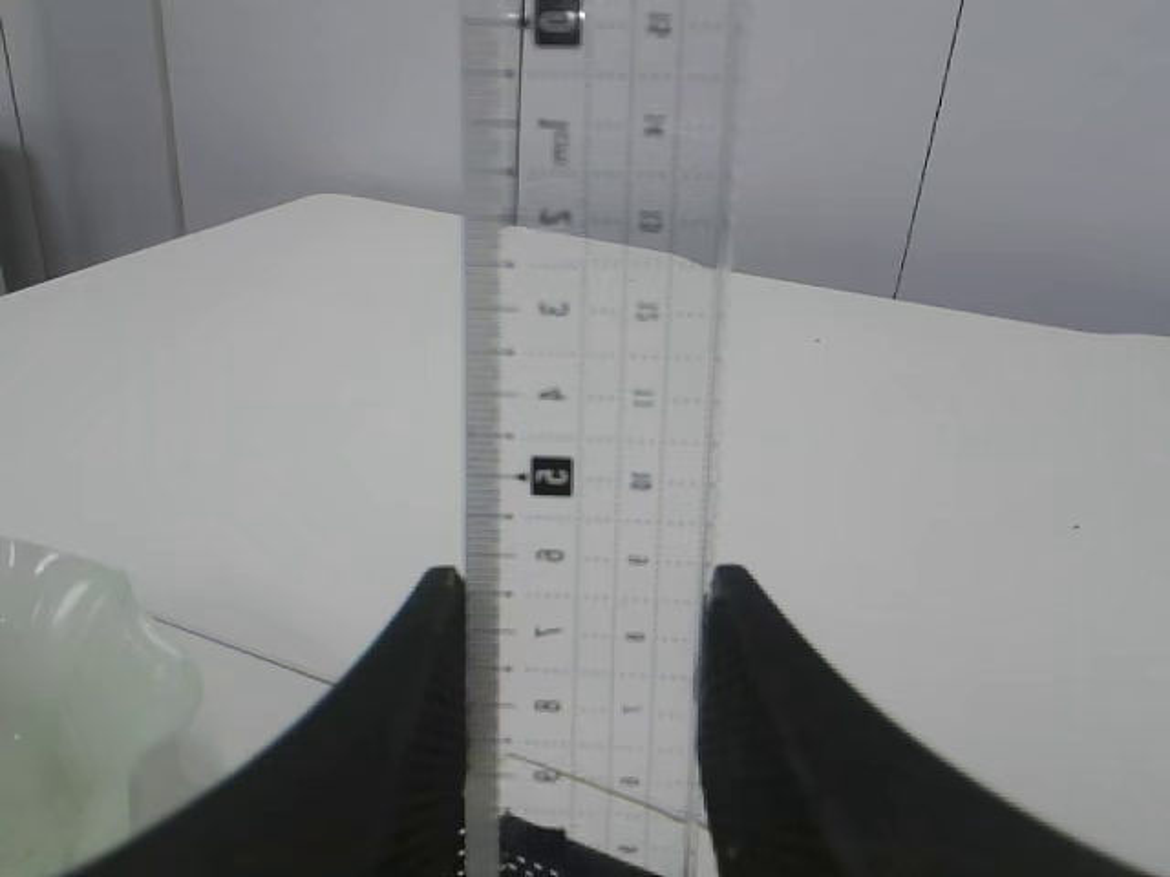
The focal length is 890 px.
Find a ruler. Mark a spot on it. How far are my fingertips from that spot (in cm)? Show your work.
Where the fingertips would meet: at (580, 592), depth ≈ 12.1 cm
Ruler: at (598, 101), depth ≈ 10.2 cm
Forward = object depth − fingertip depth = 10.2 − 12.1 = -1.9 cm
Right of the fingertips ≈ 0.2 cm
Down from the fingertips ≈ -6.0 cm
Total distance = √(forward² + right² + down²) = √((-1.9)² + 0.2² + (-6.0)²) = 6.3 cm
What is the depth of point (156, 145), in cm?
111.9
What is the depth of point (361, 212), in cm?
94.5
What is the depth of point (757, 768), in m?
0.085
